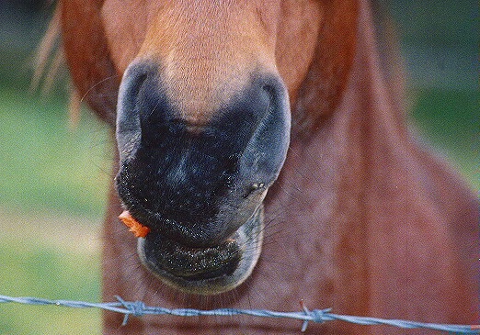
Q: what is distance of the orange carrot piece @ (133, 225) to the camera
(1) 0.610 metres
(2) 3.925 metres
(3) 2.111 metres
(4) 1.135 metres
A: 1
